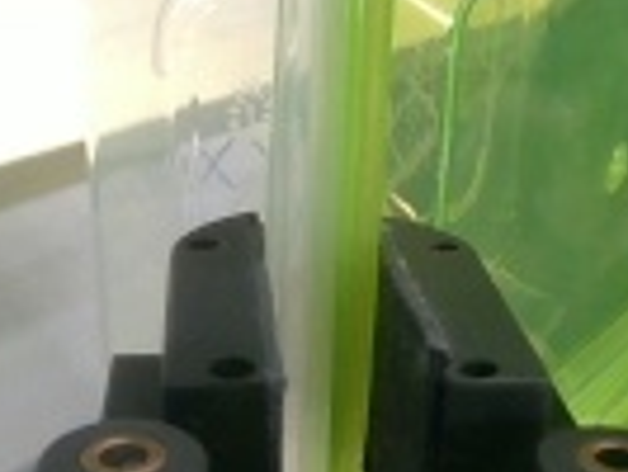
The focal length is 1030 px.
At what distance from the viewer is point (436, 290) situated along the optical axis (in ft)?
0.322

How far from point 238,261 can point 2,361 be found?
28.9 cm

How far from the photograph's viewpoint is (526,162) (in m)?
0.202

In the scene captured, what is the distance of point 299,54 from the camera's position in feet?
0.340

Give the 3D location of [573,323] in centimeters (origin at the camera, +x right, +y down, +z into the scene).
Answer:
(5.4, 1.9, 21.7)

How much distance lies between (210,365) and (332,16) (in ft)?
0.123

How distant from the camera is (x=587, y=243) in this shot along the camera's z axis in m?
0.215

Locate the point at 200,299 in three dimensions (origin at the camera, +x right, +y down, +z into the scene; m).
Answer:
(-0.011, 0.006, 0.097)

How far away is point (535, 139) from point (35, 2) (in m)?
0.341

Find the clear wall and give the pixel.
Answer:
(177, 68)

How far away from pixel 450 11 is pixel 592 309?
0.073m

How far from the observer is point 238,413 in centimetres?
8.1

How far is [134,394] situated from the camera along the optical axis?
0.089 metres

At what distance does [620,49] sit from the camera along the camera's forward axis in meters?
0.202

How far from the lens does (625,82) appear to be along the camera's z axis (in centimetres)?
20.5
